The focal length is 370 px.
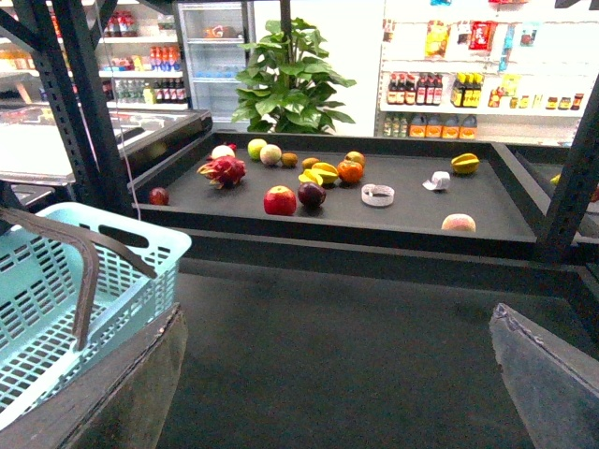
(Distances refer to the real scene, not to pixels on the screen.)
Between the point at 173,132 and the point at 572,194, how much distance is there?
1.208 metres

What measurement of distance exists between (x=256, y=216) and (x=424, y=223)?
46.6cm

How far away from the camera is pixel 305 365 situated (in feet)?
2.084

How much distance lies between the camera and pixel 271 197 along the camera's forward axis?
1061 millimetres

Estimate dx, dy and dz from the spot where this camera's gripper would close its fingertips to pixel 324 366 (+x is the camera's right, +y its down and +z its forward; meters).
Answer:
(0.034, 0.211, 0.532)

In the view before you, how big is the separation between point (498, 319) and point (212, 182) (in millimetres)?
1215

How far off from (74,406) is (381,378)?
0.612 meters

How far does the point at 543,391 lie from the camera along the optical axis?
0.079 metres

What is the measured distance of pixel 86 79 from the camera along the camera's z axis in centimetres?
80.4

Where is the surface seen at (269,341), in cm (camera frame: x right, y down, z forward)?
(-5.6, 20.6, 68.1)

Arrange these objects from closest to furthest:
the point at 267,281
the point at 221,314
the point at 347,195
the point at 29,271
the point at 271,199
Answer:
the point at 29,271, the point at 221,314, the point at 267,281, the point at 271,199, the point at 347,195

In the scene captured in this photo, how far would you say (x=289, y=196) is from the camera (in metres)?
1.068

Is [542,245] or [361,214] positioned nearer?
[542,245]

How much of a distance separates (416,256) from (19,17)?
0.920 meters

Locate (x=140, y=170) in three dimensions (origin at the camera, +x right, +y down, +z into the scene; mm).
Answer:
(-509, -188, 1190)

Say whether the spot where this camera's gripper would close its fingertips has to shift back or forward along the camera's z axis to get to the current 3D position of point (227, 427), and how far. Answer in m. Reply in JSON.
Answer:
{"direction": "forward", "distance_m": 0.443}

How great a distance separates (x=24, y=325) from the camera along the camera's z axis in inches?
24.38

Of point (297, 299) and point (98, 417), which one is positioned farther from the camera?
point (297, 299)

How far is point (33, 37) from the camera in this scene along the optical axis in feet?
2.386

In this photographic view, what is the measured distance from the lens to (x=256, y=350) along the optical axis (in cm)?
66.5

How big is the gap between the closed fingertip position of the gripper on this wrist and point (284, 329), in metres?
0.629

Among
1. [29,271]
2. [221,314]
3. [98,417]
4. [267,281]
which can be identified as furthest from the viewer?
[267,281]

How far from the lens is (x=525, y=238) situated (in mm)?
827

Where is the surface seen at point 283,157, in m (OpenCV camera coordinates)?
(-0.064, -0.274, 1.429)

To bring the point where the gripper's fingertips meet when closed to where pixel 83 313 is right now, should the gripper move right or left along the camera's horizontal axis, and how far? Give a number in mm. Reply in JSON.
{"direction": "left", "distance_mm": 248}

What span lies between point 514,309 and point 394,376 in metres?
0.308
